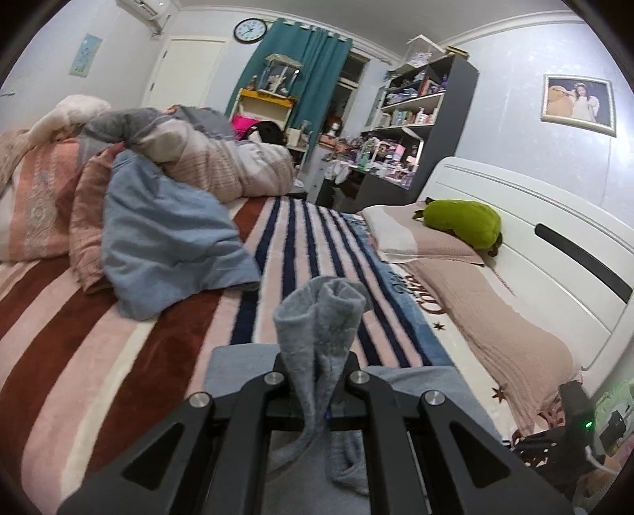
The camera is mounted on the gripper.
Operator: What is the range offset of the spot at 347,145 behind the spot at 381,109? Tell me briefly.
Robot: Something like 432mm.
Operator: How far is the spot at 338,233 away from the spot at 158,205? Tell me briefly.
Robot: 749mm or so.
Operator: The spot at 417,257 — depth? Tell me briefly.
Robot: About 839mm.
